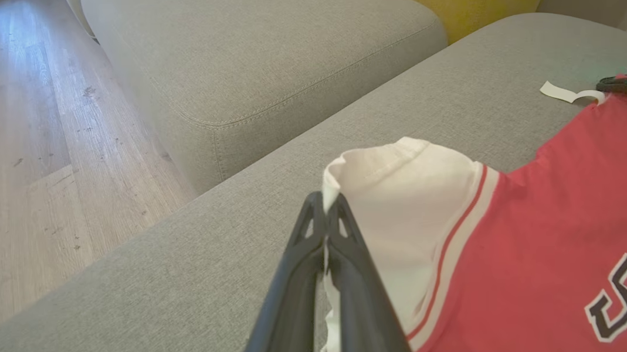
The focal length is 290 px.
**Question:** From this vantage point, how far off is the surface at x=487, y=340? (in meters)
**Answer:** 0.151 meters.

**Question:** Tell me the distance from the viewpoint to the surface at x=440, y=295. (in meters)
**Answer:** 0.162 meters.

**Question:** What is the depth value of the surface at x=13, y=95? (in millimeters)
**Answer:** 1165 millimeters.

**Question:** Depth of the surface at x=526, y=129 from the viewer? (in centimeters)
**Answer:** 26.2 centimeters.

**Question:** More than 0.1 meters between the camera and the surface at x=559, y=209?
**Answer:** Yes.

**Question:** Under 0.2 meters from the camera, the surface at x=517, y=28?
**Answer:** No.

